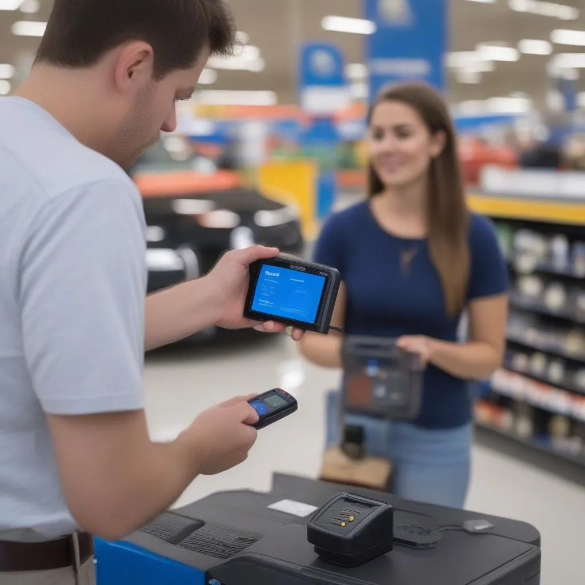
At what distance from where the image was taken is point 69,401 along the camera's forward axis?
808 mm

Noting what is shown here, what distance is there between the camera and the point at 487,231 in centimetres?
225

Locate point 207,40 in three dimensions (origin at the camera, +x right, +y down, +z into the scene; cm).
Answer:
(-11, -32, 101)

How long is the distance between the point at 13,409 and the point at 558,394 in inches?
140

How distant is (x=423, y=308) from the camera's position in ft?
7.14

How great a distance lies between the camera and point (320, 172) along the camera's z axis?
49.1 feet

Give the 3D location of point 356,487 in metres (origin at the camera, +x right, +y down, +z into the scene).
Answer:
(0.13, 0.38, 1.55)

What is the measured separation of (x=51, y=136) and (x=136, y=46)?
5.6 inches

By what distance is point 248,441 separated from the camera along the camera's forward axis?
102cm

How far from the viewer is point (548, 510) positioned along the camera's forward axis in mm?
3531

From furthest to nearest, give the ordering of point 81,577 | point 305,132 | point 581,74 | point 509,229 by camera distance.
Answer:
point 581,74 > point 305,132 > point 509,229 > point 81,577

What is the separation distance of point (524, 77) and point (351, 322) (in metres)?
23.5

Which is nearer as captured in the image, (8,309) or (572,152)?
(8,309)

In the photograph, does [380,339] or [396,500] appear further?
[380,339]

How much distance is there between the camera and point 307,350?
2.34m

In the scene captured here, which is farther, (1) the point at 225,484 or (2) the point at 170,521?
(1) the point at 225,484

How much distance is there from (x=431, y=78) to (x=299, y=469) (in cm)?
273

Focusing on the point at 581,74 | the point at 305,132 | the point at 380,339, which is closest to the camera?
the point at 380,339

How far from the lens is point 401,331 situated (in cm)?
221

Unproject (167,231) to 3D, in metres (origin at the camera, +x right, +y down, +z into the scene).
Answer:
(-0.94, -0.46, 5.91)

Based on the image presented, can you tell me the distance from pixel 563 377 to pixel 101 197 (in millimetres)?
3618

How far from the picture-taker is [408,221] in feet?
7.45

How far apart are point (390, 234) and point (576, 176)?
2167 millimetres
